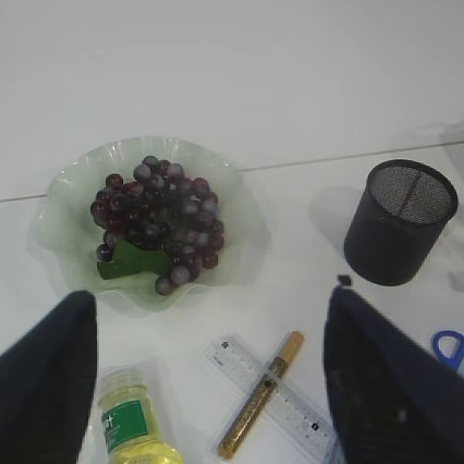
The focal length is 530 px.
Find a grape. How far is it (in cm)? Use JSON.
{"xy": [180, 276], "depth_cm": 50.6}
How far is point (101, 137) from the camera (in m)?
0.684
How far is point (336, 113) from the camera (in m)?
0.728
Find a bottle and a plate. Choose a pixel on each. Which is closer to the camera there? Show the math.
Bottle: pixel (131, 430), depth ≈ 40.0 cm
Plate: pixel (65, 230), depth ≈ 54.2 cm
Compare the depths: 40.0 < 54.2
Closer to the camera: bottle
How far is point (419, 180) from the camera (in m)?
0.534
